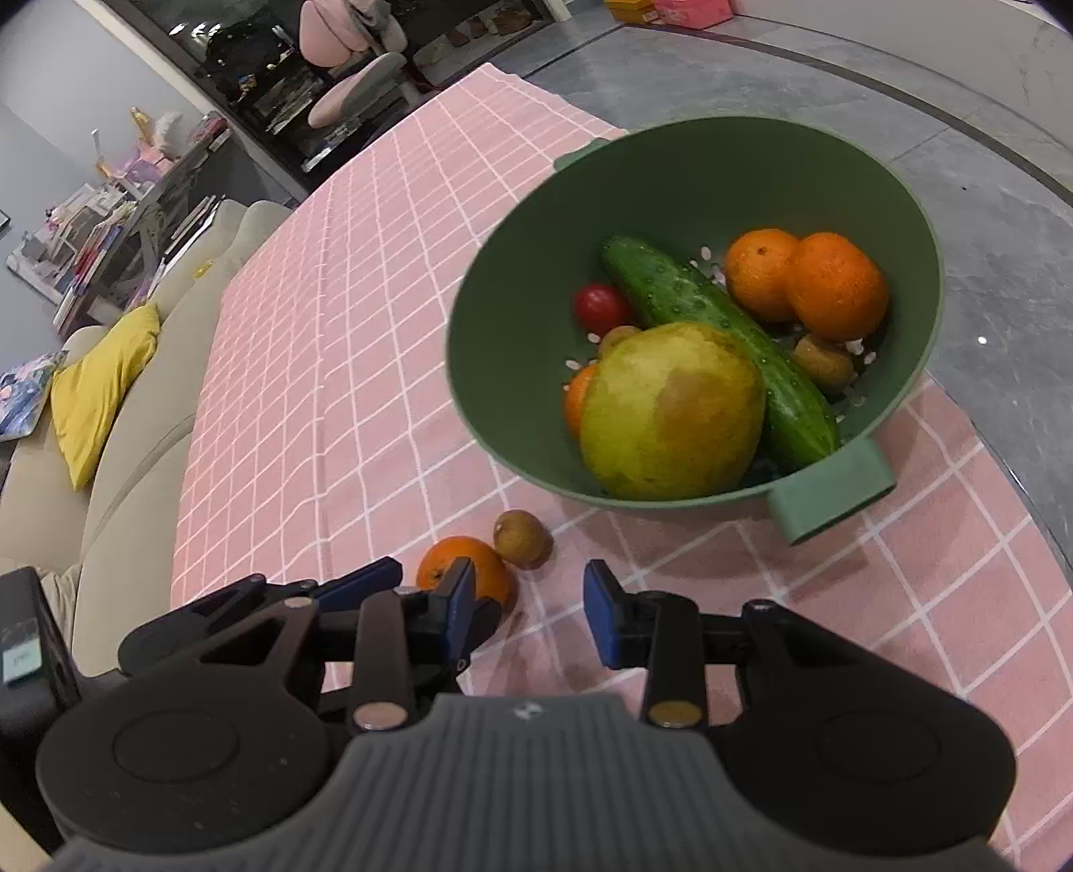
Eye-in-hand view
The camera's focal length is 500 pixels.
Suppose another picture is butted against this photo's right edge. Is the handle at (x=832, y=497) nearer that shared border than the opposite edge?
yes
For the yellow cushion at (x=101, y=390) to come late in a sideways sweep across the picture, which side should the sweep start on, left or right?
right
